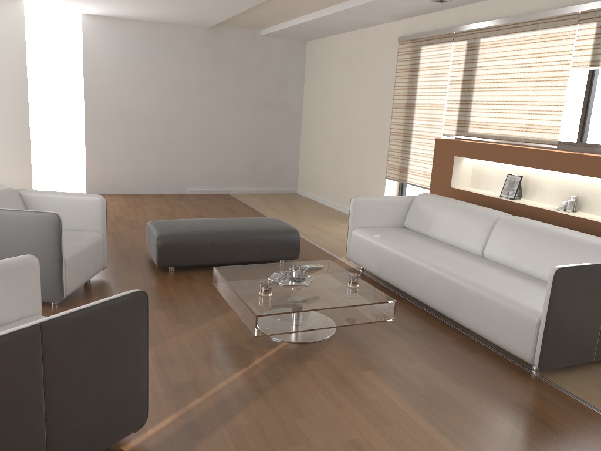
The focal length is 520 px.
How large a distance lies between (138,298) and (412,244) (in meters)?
2.71

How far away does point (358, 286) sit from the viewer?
336cm

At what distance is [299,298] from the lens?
310 cm

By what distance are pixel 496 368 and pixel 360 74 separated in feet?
16.1

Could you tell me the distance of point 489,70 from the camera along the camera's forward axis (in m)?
4.86

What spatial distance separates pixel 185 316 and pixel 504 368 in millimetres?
2019

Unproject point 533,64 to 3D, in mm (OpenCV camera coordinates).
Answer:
(1972, -1357, 4399)

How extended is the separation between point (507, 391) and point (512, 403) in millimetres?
118

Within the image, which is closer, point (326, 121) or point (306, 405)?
point (306, 405)

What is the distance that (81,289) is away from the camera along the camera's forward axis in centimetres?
385

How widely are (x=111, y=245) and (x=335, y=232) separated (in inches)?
100

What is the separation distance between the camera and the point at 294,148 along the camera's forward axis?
8848 millimetres

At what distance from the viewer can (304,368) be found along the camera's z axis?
2.88 meters

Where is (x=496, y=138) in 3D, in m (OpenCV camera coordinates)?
(1.81, -0.80, 4.80)

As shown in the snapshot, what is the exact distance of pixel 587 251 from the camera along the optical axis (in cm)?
328

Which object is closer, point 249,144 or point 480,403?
point 480,403

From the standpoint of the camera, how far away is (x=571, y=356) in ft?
9.75

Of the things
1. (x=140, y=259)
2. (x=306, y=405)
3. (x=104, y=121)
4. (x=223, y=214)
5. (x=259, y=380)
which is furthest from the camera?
(x=104, y=121)

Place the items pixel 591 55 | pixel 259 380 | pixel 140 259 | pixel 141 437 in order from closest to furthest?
pixel 141 437
pixel 259 380
pixel 591 55
pixel 140 259

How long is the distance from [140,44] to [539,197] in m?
5.81

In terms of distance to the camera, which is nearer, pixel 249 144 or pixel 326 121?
pixel 326 121

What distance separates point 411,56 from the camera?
19.5 feet

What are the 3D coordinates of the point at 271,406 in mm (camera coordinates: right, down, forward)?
(-139, 863, 2490)
